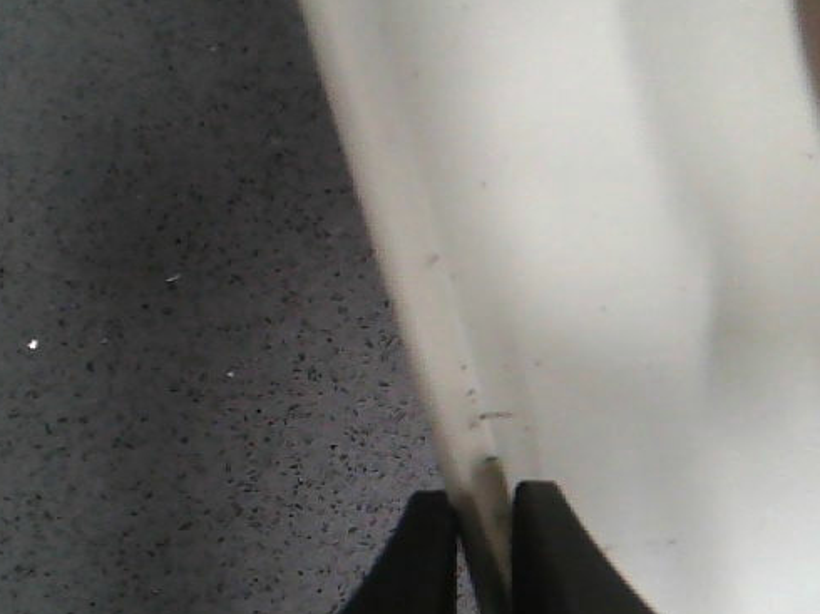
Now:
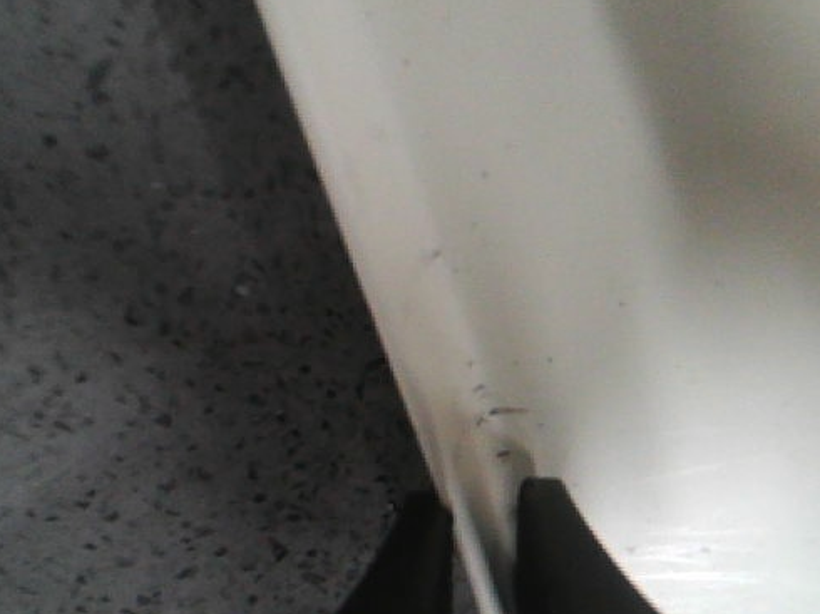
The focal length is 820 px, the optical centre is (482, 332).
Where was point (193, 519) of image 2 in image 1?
[190, 497]
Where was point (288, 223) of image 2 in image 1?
[254, 344]
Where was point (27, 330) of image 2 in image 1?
[115, 399]
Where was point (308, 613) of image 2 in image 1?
[249, 547]
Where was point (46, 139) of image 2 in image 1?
[140, 308]
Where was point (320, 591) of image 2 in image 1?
[257, 534]
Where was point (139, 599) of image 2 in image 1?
[154, 547]
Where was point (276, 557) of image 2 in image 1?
[234, 516]
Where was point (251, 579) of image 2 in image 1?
[219, 530]
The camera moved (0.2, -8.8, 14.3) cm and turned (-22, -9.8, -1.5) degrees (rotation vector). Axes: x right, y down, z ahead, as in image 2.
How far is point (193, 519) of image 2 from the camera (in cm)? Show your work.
In image 1: (190, 497)
Lens distortion: small
With the camera's turn undone = (190, 497) rotated by (22, 9.8, 1.5) degrees = (342, 172)
Shift in y = 172 - 519 = -347 px
Pixels from centre = 172 - 332 = -160 px
Depth = (focal length × move down - pixels from centre × move ahead) / shift = (820 × (-8.8) - (-160) × 14.3) / (-347) = (-7216 - (-2288)) / (-347) = -4928 / (-347) = 14.2 cm
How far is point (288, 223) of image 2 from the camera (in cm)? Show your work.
In image 1: (254, 344)
Lens distortion: small
With the camera's turn undone = (254, 344) rotated by (22, 9.8, 1.5) degrees = (394, 14)
Shift in y = 14 - 223 = -209 px
Pixels from centre = 14 - 332 = -318 px
Depth = (focal length × move down - pixels from centre × move ahead) / shift = (820 × (-8.8) - (-318) × 14.3) / (-209) = (-7216 - (-4547.4)) / (-209) = -2668.6 / (-209) = 12.8 cm
